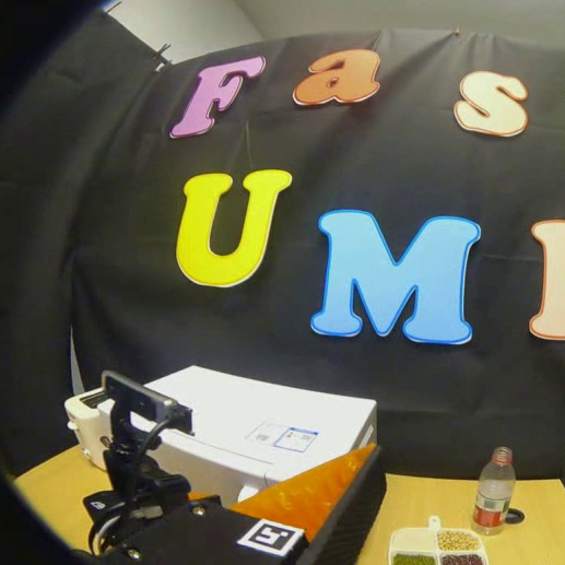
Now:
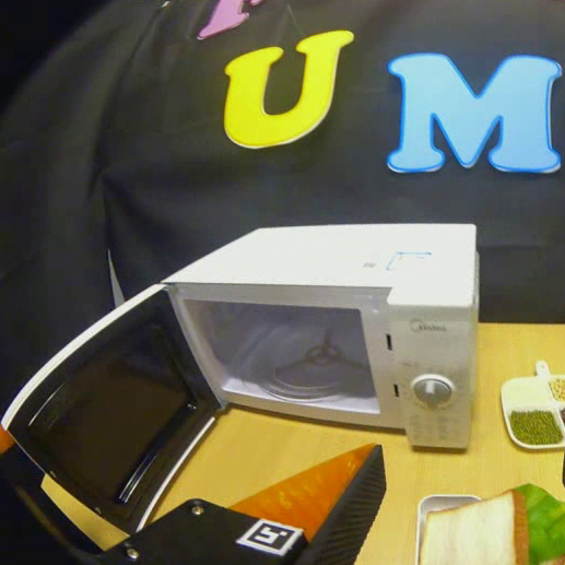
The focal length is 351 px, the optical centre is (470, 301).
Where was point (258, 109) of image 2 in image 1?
[205, 244]
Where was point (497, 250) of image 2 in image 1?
[405, 415]
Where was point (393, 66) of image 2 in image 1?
[323, 221]
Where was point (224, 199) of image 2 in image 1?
[172, 322]
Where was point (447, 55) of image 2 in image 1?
[373, 212]
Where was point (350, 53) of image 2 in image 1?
[287, 197]
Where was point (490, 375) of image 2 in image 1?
[386, 520]
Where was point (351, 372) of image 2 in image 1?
hidden
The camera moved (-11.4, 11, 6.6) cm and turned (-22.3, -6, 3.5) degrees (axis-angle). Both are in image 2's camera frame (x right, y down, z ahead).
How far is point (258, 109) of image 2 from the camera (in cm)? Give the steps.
In image 1: (205, 244)
Lens distortion: too large to triangulate
Estimated depth ≈ 56.8 cm
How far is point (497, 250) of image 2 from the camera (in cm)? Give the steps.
In image 1: (405, 415)
Lens distortion: too large to triangulate
Estimated depth ≈ 74.6 cm
